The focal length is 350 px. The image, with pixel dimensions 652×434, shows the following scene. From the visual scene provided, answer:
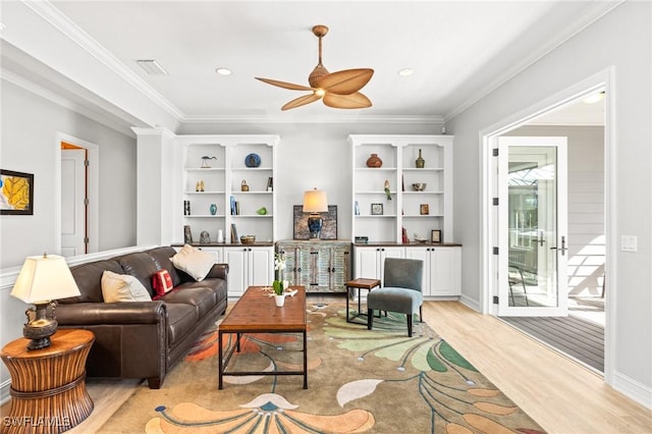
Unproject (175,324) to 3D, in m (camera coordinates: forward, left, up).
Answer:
(2.88, 1.25, -0.89)

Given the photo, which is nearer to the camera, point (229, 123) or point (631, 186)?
point (631, 186)

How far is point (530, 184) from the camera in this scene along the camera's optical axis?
15.3 feet

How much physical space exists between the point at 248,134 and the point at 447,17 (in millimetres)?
3664

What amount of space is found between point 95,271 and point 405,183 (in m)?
4.55

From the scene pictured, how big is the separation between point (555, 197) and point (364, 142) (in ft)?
9.17

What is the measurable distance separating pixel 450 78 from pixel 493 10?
1449mm

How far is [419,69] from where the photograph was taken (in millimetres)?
4008

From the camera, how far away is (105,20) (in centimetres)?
296

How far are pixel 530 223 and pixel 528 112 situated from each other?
166 cm

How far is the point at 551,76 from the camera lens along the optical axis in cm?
332

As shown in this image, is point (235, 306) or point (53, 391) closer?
point (53, 391)

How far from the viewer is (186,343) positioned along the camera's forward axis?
10.2 ft

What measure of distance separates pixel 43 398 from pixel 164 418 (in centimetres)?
72

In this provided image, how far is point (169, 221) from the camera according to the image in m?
5.45

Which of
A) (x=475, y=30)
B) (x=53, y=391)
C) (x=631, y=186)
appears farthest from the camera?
(x=475, y=30)

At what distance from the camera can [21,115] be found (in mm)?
3883

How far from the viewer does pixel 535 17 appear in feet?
9.55

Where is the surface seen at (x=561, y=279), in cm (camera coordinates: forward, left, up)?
(456, -309, -82)

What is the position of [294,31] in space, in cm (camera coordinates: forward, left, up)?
(314, 28, 168)

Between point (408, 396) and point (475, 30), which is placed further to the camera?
point (475, 30)

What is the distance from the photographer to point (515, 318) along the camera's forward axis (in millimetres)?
4504

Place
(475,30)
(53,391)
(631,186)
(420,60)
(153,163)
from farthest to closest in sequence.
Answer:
(153,163), (420,60), (475,30), (631,186), (53,391)
